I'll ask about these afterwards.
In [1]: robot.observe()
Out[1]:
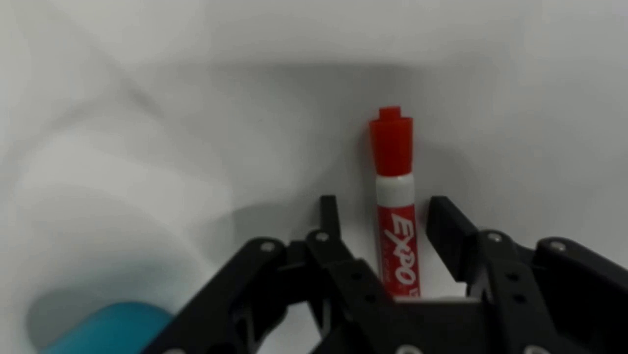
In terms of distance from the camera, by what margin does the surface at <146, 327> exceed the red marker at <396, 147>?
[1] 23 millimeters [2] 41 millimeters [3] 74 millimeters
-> [1]
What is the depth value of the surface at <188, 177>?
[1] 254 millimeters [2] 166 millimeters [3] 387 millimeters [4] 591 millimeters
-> [2]
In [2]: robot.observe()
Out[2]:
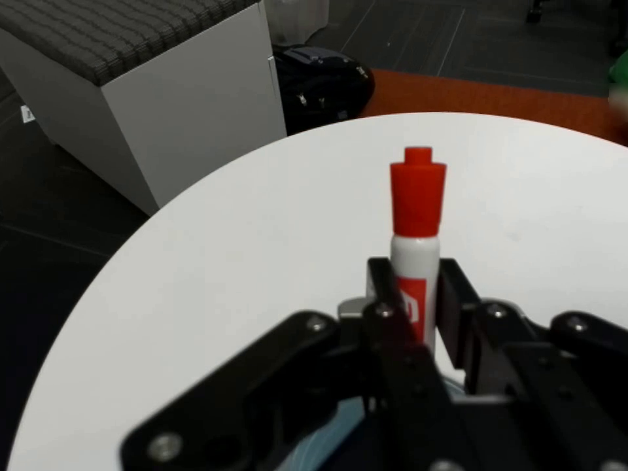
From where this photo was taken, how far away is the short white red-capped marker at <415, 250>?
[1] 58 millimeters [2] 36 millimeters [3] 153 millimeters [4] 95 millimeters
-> [3]
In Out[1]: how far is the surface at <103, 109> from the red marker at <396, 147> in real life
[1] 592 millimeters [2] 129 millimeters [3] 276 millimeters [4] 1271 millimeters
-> [2]
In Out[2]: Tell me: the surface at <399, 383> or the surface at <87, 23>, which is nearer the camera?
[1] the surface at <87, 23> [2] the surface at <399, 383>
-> [2]
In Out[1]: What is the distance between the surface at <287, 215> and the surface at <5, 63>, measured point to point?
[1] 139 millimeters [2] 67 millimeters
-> [1]
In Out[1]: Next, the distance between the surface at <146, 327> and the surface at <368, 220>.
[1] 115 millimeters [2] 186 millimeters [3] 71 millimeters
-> [1]
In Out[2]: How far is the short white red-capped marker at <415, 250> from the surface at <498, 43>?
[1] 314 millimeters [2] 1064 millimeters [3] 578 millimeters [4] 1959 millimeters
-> [4]
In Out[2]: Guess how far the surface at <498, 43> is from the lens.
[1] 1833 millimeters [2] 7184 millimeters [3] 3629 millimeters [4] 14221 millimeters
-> [1]
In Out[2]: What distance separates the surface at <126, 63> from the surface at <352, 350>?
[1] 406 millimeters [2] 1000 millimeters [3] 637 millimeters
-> [2]
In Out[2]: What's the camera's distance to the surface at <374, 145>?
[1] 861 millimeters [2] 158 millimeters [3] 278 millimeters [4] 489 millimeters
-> [4]
